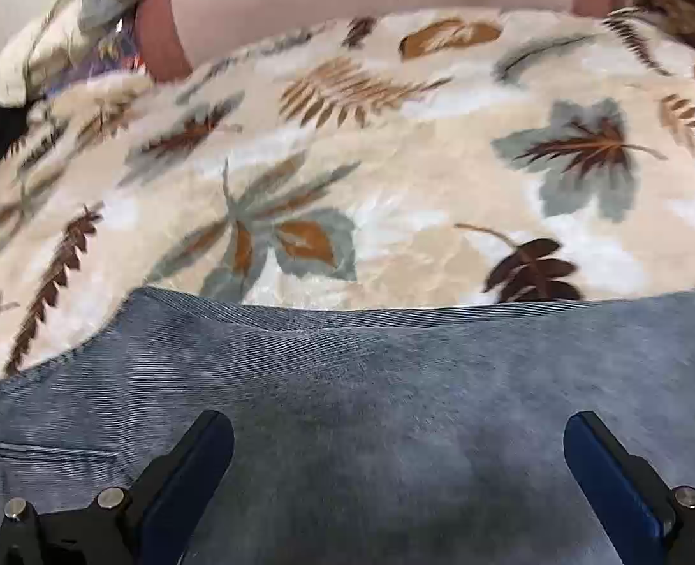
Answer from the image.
Can you see the blue-grey denim pants? Return a boolean.
true

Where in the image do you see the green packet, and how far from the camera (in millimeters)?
not in this picture

Give me the direct distance from the spot at (252, 365) to the spot at (667, 402). Use millimeters.
203 mm

i need the depth for the spot at (532, 311)
Use millimeters.
180 mm

